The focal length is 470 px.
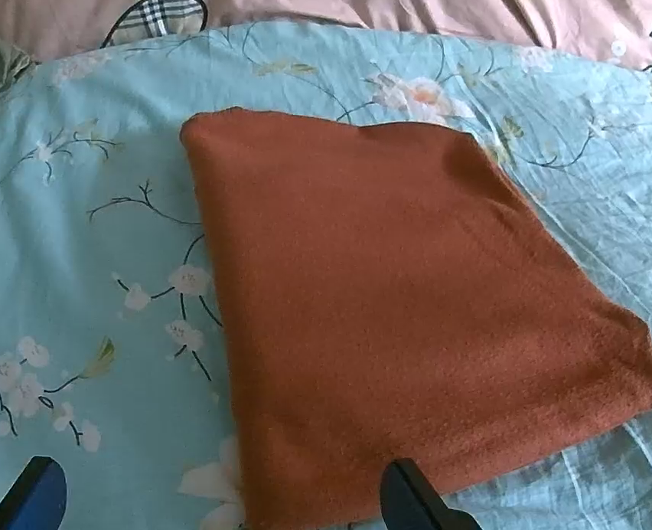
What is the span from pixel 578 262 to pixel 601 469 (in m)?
0.177

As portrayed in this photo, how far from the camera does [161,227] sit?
0.333m

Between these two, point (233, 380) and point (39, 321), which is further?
point (39, 321)

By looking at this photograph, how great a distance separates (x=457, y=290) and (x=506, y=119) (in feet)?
1.023

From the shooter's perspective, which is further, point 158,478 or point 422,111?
point 422,111

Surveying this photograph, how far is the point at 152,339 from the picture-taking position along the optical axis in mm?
262

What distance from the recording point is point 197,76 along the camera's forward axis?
478 mm

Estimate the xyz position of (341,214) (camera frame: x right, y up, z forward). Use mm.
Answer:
(10, 31, 288)

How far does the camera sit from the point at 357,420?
20.4cm

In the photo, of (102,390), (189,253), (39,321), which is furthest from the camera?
(189,253)

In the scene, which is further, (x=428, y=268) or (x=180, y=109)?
(x=180, y=109)

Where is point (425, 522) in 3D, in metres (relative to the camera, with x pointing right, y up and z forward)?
(0.024, -0.054, 0.091)

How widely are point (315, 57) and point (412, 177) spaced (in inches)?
10.41

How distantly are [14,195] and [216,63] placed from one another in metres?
0.268

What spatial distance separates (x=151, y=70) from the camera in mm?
483

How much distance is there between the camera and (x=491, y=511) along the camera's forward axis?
202 millimetres

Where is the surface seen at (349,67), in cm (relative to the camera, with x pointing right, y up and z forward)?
(3.6, 22.7, 51.6)

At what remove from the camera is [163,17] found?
1.761 ft

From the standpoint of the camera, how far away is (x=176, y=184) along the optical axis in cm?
36.7

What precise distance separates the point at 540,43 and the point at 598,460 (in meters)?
0.589

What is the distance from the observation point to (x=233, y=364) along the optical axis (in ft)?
0.711

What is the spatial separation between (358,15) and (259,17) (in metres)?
0.129

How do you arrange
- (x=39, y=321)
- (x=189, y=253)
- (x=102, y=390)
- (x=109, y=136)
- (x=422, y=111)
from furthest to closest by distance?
(x=422, y=111) > (x=109, y=136) > (x=189, y=253) > (x=39, y=321) > (x=102, y=390)
